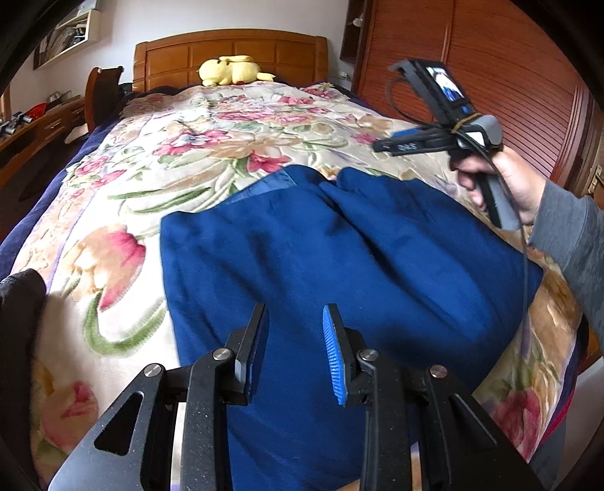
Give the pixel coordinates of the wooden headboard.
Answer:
(234,49)

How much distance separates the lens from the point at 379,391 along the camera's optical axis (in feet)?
0.191

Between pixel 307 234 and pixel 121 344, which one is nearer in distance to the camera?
pixel 121 344

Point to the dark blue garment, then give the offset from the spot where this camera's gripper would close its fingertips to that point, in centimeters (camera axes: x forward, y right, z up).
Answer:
(340, 257), offset (9.4, 4.3, 3.2)

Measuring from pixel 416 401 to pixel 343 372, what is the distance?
0.029m

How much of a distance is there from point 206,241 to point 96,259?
16.2 centimetres

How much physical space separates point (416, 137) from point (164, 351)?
11.74 inches

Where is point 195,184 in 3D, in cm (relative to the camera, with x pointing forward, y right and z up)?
(34.6, -16.6, 11.5)

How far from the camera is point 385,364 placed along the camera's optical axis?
2.77 inches

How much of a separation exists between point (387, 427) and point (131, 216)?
364 mm

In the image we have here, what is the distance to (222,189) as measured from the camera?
343 mm

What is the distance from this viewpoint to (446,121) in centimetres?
15.1

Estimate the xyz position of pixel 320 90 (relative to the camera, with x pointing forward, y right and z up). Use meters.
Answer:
(1.242, 0.156, 1.063)

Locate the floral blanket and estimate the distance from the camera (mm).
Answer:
(125, 212), 282 mm

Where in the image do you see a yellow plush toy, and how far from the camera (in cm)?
(230, 70), 101.1 cm

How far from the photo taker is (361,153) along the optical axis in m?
0.518

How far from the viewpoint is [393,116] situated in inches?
42.27

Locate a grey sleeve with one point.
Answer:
[574, 234]

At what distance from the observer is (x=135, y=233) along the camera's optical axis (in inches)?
9.96

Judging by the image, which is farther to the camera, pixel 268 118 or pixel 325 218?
pixel 268 118

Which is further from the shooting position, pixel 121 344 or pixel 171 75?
pixel 171 75

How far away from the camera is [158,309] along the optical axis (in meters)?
0.187
